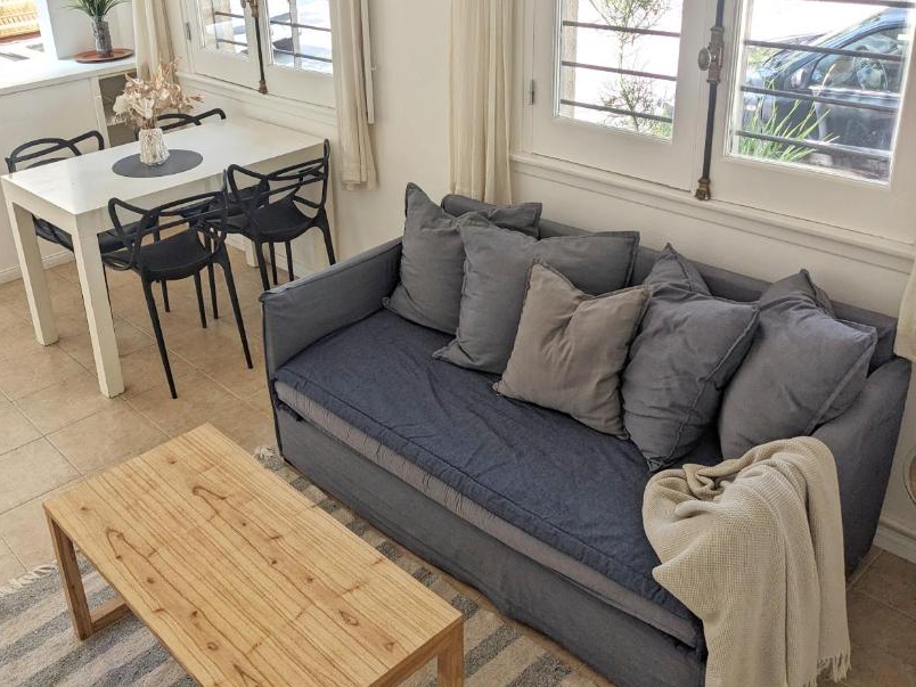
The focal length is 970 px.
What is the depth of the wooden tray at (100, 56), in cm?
530.9
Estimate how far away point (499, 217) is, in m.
3.246
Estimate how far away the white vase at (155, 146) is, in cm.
415.6
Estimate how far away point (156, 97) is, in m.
4.039
